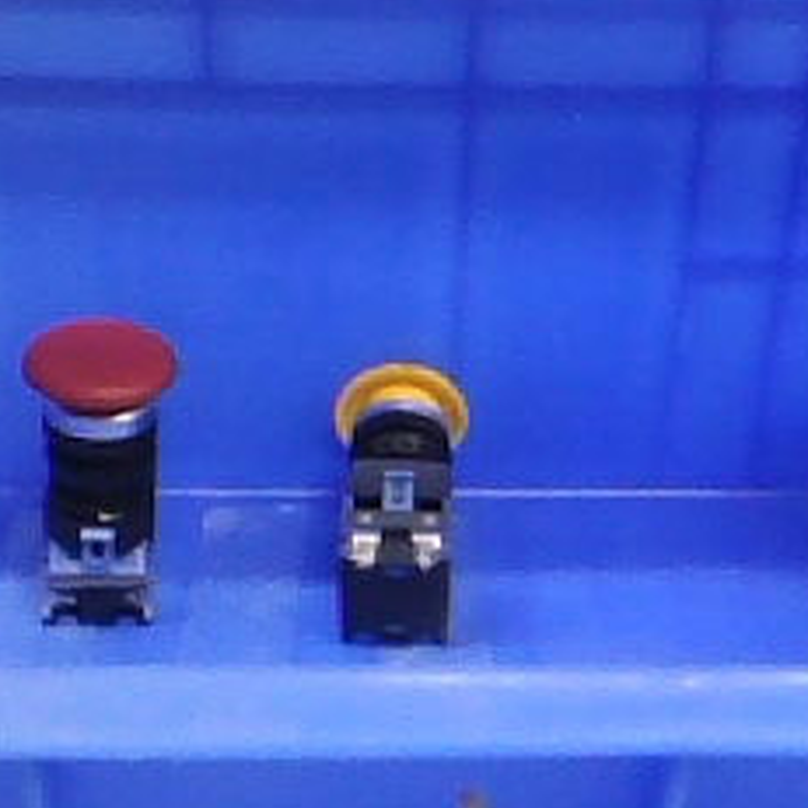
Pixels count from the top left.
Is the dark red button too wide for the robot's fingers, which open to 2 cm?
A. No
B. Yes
B
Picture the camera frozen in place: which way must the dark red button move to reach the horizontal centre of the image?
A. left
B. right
B
